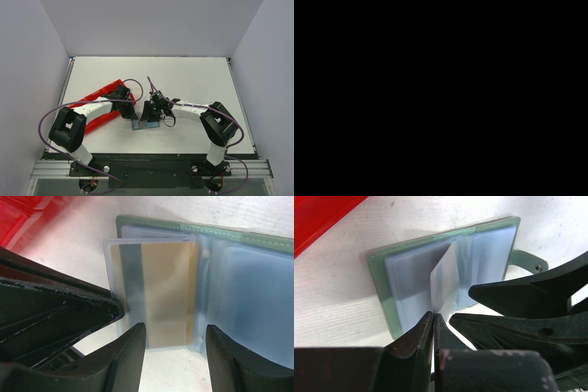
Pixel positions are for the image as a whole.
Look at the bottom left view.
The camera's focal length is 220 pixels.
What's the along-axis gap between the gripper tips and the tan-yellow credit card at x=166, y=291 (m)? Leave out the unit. 0.018
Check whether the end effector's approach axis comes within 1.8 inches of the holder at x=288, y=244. no
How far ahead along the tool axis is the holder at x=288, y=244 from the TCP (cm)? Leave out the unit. 1.4
